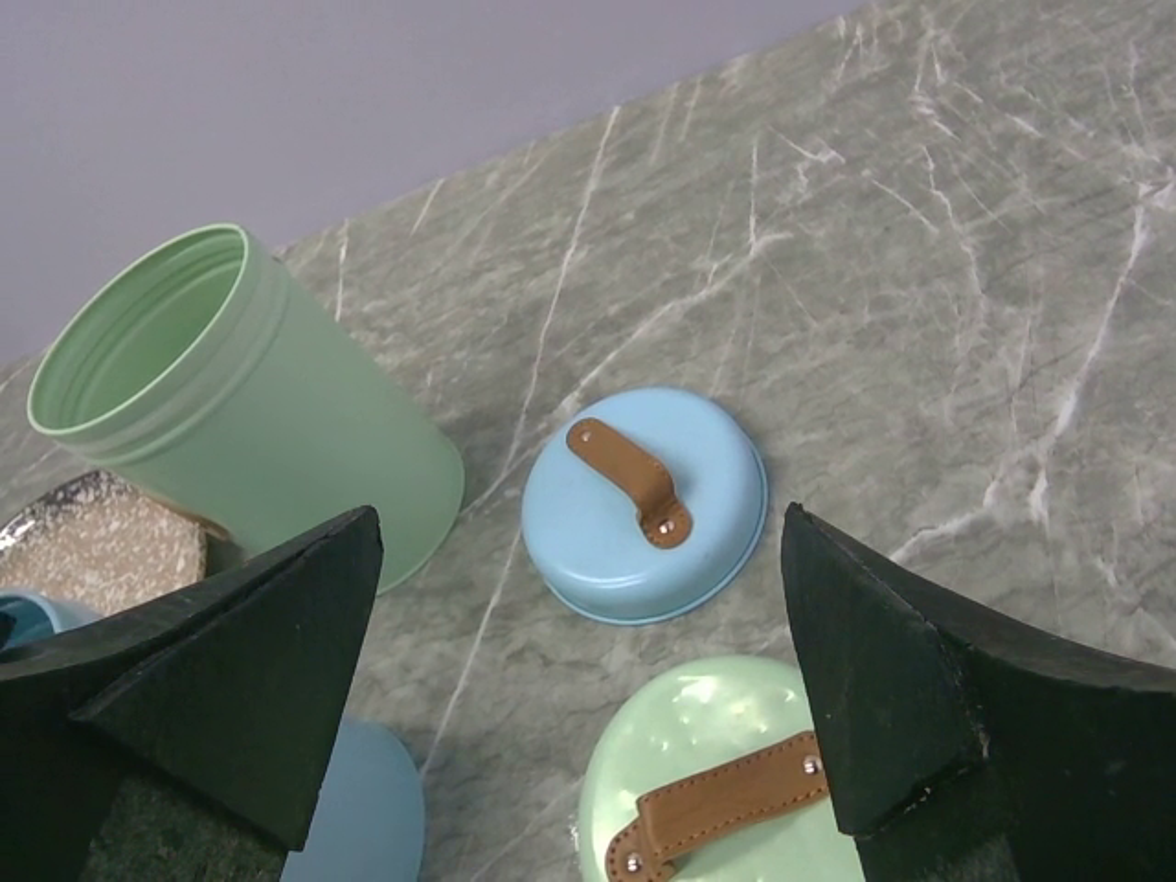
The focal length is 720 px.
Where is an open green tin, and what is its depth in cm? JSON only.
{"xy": [239, 405], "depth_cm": 26.6}
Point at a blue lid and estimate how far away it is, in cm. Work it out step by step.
Location: (644, 500)
Opposite edges: (542, 574), (747, 437)
Size in the image = sqrt((747 - 542)^2 + (574 - 437)^2) = 247 px
Actual size ≈ 10.3 cm
Distance from the camera = focal length * actual size / size in the image = 720 * 10.3 / 247 = 30.0 cm
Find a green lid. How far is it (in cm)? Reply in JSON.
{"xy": [735, 791], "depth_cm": 21.6}
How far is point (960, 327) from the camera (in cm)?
31.5
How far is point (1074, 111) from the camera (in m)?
0.359
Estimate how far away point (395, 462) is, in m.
0.330
